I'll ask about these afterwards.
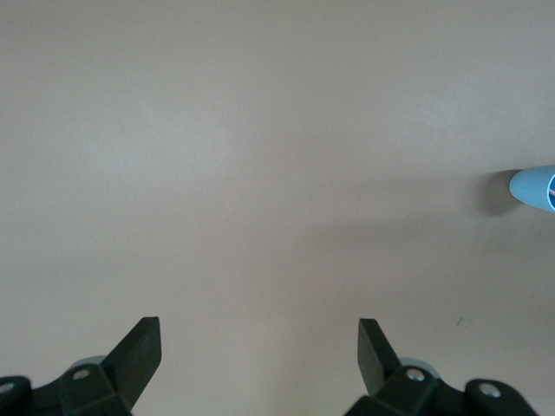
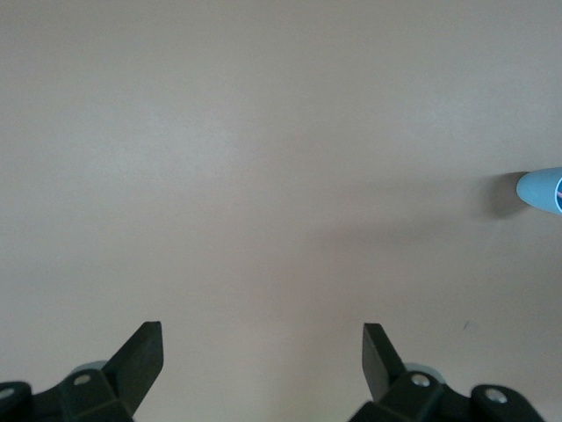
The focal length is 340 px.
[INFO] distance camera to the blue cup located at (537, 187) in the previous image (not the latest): 20.3 inches
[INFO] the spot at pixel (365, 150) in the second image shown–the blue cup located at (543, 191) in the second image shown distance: 10.9 inches
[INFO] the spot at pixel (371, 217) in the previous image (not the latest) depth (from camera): 23.8 inches
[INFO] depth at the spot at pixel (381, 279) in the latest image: 24.3 inches
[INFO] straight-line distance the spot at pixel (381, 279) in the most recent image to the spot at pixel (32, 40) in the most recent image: 28.5 inches
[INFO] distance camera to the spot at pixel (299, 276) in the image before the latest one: 24.4 inches
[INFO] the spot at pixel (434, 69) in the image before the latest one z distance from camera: 22.3 inches
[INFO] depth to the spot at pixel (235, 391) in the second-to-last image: 25.8 inches
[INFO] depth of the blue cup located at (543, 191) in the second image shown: 20.3 inches
